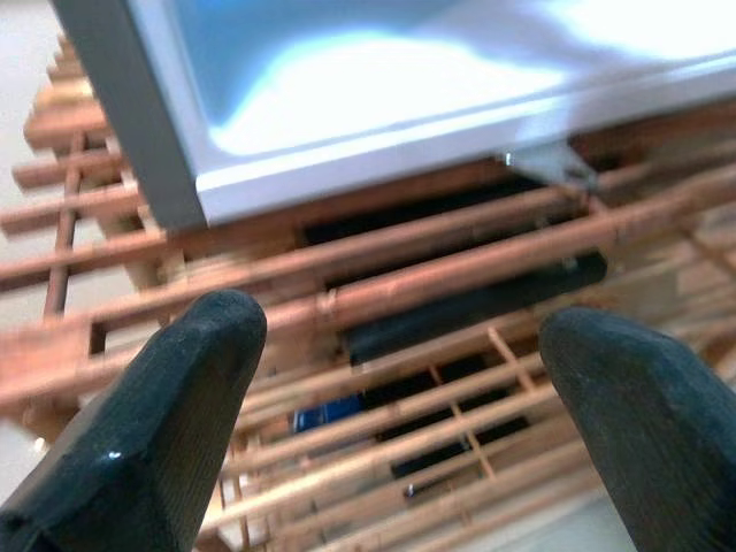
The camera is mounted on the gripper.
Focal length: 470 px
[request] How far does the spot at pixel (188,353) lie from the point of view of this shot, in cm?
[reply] 6.8 cm.
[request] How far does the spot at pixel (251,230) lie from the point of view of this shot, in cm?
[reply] 23.2 cm.
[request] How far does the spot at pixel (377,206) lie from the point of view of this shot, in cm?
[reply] 25.2 cm.
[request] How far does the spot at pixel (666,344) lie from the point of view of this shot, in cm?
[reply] 7.0 cm.
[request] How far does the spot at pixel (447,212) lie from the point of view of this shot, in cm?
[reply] 26.2 cm.
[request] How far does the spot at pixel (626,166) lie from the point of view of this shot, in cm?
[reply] 26.1 cm.
